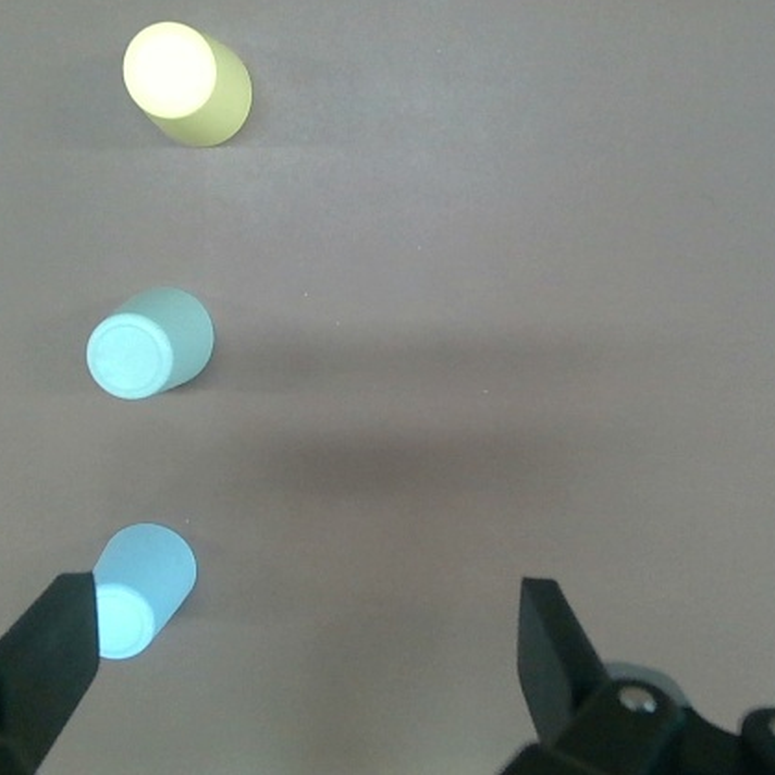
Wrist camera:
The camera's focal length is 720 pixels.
**Question:** With respect to the gripper, is the light blue cup at column 150, row 348 located on the left or on the right?
**Answer:** I'm going with left.

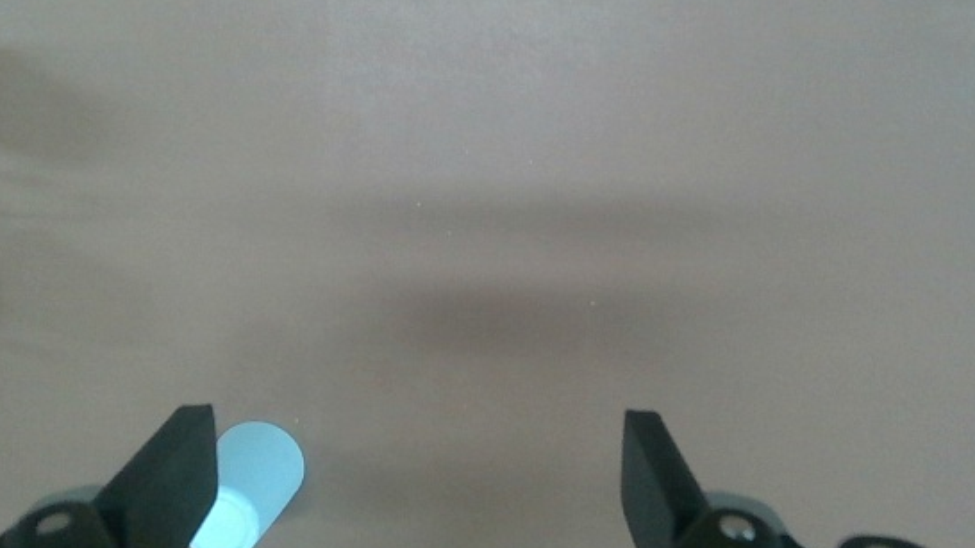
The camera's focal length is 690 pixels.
**Question:** With respect to the gripper, is the light blue cup at column 259, row 456 located on the left or on the right?
**Answer:** I'm going with left.

